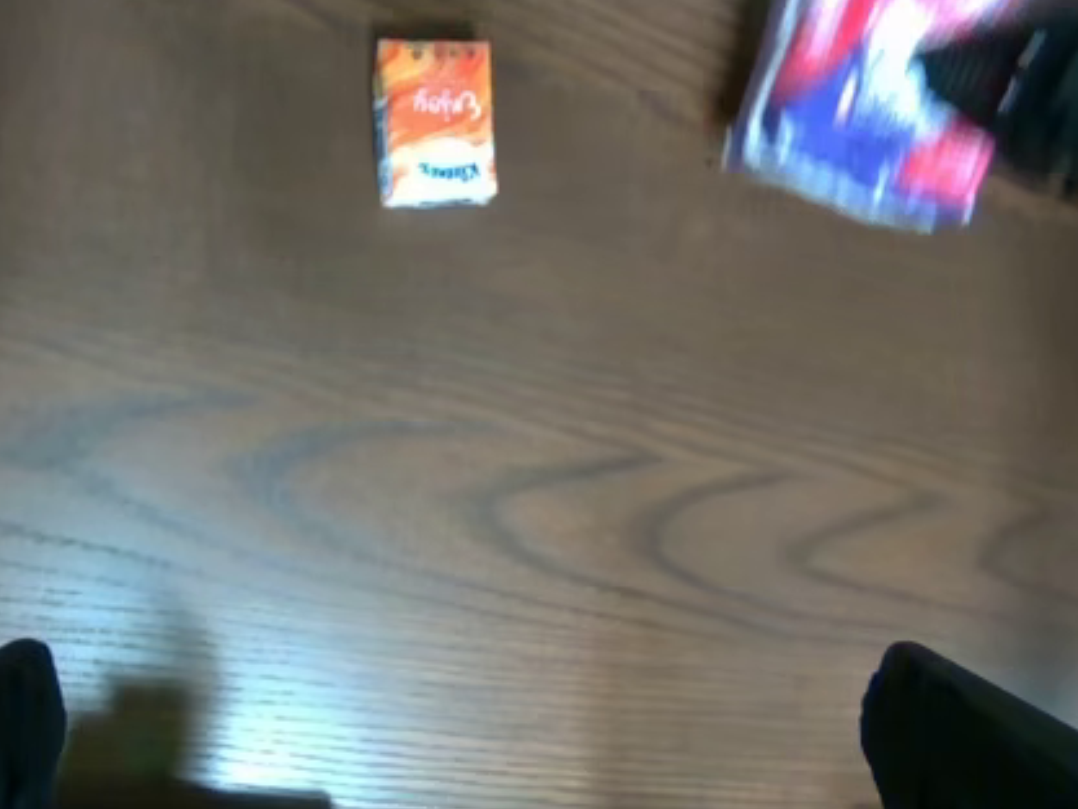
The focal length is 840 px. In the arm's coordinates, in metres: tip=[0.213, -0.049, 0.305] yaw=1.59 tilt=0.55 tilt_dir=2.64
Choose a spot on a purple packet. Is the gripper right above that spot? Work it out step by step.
Purple packet: pixel (849, 133)
Where the gripper would land: (263, 467)
Gap right in the image ≈ 0.294 m
Gap up in the image ≈ 0.176 m
Image right, in the arm's axes = (cos(yaw), sin(yaw)) = (cos(1.59), sin(1.59)) = (-0.019, 1.000)
Image up, in the arm's axes = (-sin(yaw), cos(yaw)) = (-1.000, -0.019)
Move = gap right × image right + gap up × image up = 0.294 × (-0.019, 1.000) + 0.176 × (-1.000, -0.019) = (-0.182, 0.291) m
Goal = tip + move = (0.213, -0.049) + (-0.182, 0.291) = (0.031, 0.242) m
Length of the move = √((-0.182)² + 0.291²) = 0.343 m
Lined up (within 0.02 m)? 0.343 ≥ 0.02, so no
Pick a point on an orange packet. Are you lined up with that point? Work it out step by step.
Orange packet: pixel (435, 130)
Where the gripper would land: (263, 467)
Gap right in the image ≈ 0.073 m
Gap up in the image ≈ 0.159 m
Image right, in the arm's axes = (cos(yaw), sin(yaw)) = (cos(1.59), sin(1.59)) = (-0.019, 1.000)
Image up, in the arm's axes = (-sin(yaw), cos(yaw)) = (-1.000, -0.019)
Move = gap right × image right + gap up × image up = 0.073 × (-0.019, 1.000) + 0.159 × (-1.000, -0.019) = (-0.160, 0.070) m
Goal = tip + move = (0.213, -0.049) + (-0.160, 0.070) = (0.053, 0.021) m
Length of the move = √((-0.160)² + 0.070²) = 0.175 m
Lined up (within 0.02 m)? 0.175 ≥ 0.02, so no
